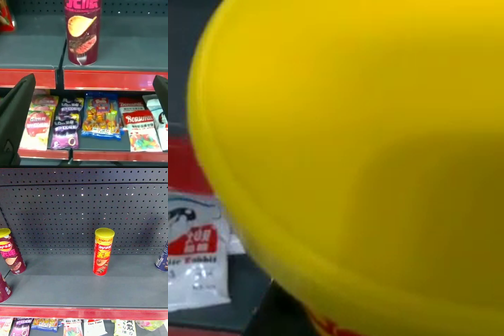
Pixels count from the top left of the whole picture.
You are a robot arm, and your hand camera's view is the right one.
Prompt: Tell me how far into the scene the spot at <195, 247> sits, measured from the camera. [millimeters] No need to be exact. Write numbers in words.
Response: Six hundred eighty-nine millimetres

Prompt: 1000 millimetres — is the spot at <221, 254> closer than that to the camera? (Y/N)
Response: Y

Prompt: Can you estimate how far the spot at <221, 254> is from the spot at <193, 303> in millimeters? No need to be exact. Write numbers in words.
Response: Seventy-six millimetres

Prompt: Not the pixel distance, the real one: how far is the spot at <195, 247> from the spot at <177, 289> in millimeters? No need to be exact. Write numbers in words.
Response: Sixty-two millimetres

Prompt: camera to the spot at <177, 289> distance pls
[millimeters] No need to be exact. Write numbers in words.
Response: Six hundred seventy-two millimetres

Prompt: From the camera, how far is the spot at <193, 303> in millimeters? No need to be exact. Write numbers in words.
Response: Six hundred sixty-seven millimetres

